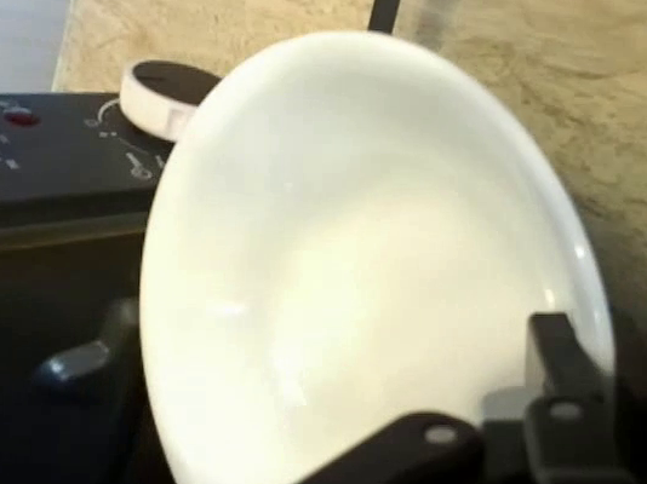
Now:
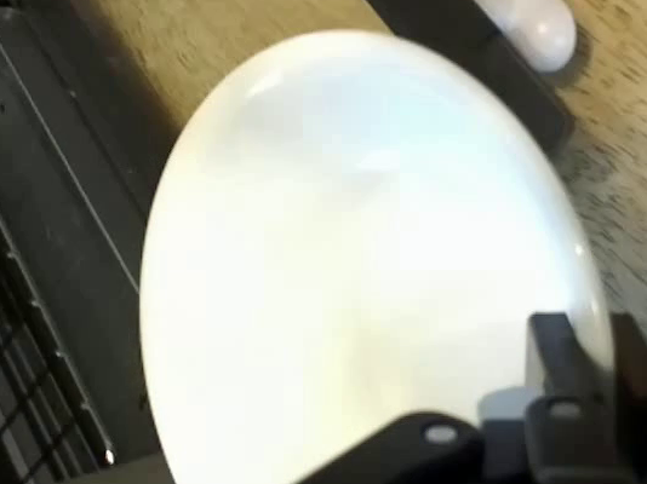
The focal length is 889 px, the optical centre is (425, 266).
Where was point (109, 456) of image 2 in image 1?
out of view
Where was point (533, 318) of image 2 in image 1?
moved
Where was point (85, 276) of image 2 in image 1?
out of view
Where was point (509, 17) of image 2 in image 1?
out of view
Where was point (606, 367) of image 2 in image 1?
on the gripper
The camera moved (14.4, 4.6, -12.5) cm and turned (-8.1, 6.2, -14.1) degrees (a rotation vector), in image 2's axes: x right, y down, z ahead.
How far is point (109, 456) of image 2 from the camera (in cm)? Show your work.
Same point in image 1: out of view, so can't triangulate
Depth by eye ≈ 31.0 cm
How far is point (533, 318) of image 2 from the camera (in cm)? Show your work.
Same point in image 1: it moved, so can't triangulate
Depth by eye ≈ 16.6 cm
